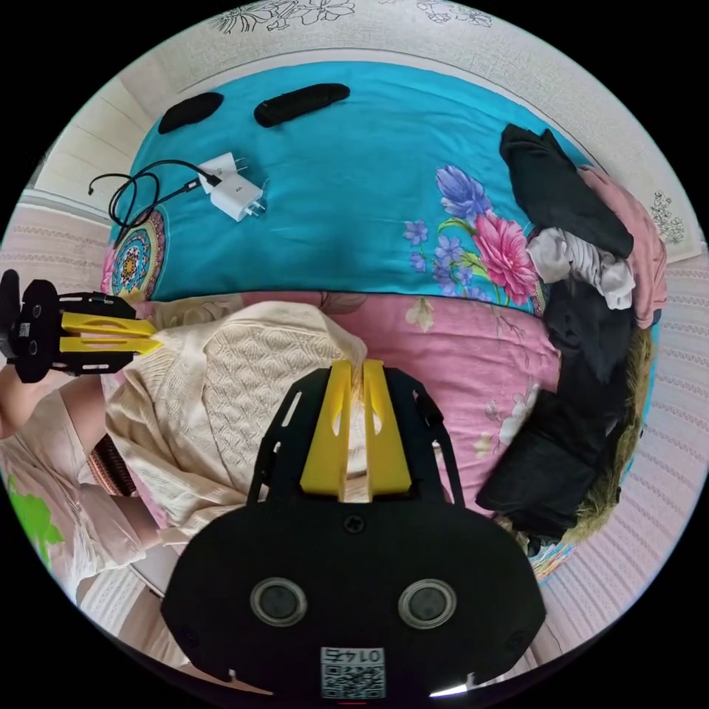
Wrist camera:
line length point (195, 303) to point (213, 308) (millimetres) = 42
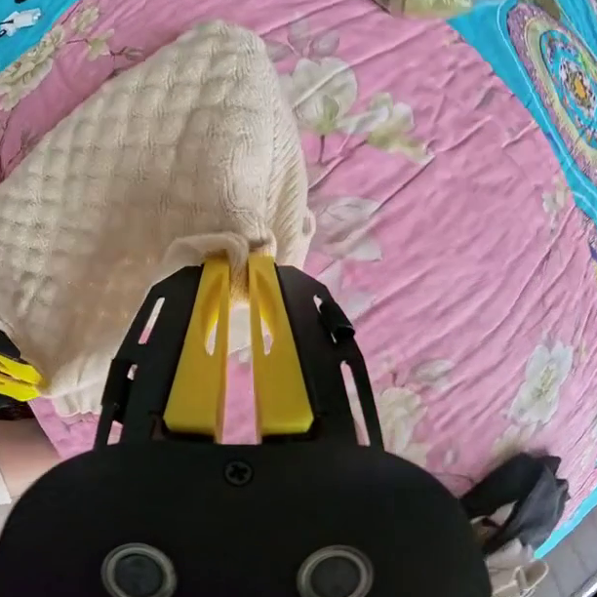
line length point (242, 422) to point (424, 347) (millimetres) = 216
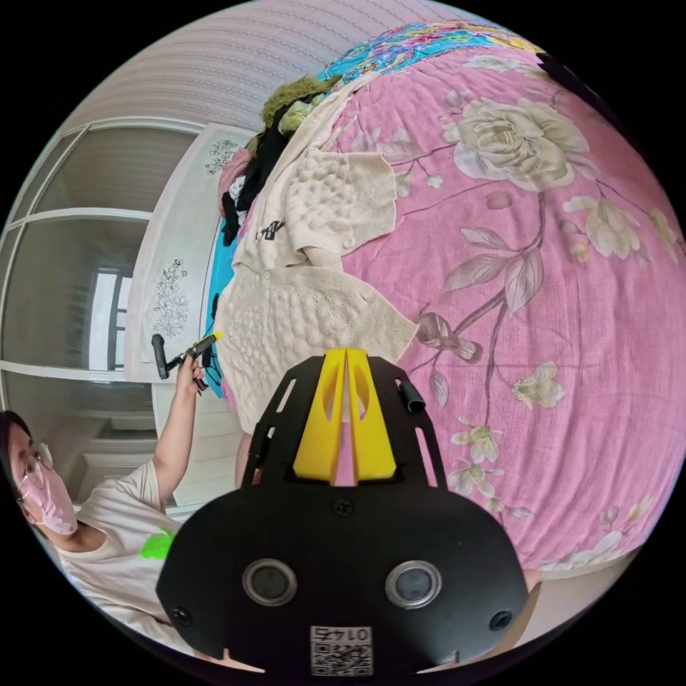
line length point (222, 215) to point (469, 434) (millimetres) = 1361
